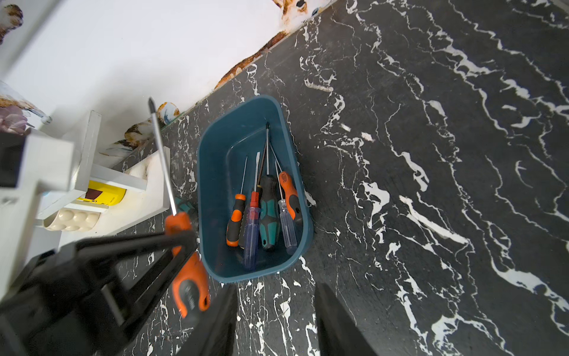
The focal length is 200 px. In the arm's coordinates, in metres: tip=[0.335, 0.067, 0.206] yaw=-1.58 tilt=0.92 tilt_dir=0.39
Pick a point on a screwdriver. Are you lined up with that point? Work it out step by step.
Screwdriver: at (234, 225)
Spot straight below the gripper: (345, 273)
Offset right in the picture ≈ -0.161 m
Offset up in the picture ≈ 0.063 m
Picture right, in the arm's axes = (cos(yaw), sin(yaw)) = (cos(-1.58), sin(-1.58)) = (-0.009, -1.000)
Picture up, in the arm's axes = (-sin(yaw), cos(yaw)) = (1.000, -0.009)
Move = offset right × picture right + offset up × picture up = -0.161 × (-0.009, -1.000) + 0.063 × (1.000, -0.009) = (0.064, 0.160) m
New position = tip + move = (0.335, 0.067) + (0.064, 0.160) = (0.399, 0.227) m
Distance to move = √(0.064² + 0.160²) = 0.172 m
Lined up (within 0.02 m)? 0.172 ≥ 0.02, so no
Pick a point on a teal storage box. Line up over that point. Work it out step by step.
Teal storage box: at (234, 136)
Spot straight below the gripper: (345, 273)
Offset right in the picture ≈ -0.174 m
Offset up in the picture ≈ 0.219 m
Picture right, in the arm's axes = (cos(yaw), sin(yaw)) = (cos(-1.58), sin(-1.58)) = (-0.009, -1.000)
Picture up, in the arm's axes = (-sin(yaw), cos(yaw)) = (1.000, -0.009)
Move = offset right × picture right + offset up × picture up = -0.174 × (-0.009, -1.000) + 0.219 × (1.000, -0.009) = (0.221, 0.172) m
New position = tip + move = (0.335, 0.067) + (0.221, 0.172) = (0.556, 0.239) m
Distance to move = √(0.221² + 0.172²) = 0.280 m
Lined up already (within 0.02 m)? 0.280 ≥ 0.02, so no
